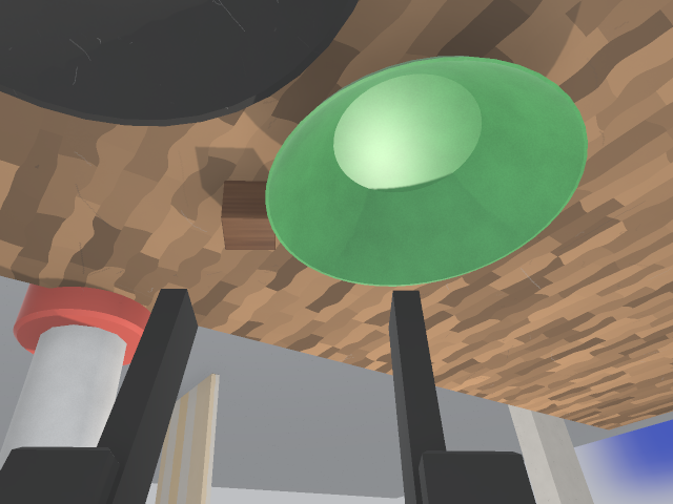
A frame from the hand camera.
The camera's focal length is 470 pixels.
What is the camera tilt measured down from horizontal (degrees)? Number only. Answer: 37
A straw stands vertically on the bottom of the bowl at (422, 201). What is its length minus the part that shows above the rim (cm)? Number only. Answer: 4
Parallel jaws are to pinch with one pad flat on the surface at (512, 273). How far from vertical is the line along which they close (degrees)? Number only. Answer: 0
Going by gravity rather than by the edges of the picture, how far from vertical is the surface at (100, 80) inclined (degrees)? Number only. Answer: 42
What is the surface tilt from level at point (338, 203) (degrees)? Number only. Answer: 50
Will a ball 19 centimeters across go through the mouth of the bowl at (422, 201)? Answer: no
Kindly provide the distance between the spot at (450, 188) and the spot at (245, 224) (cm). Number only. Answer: 11
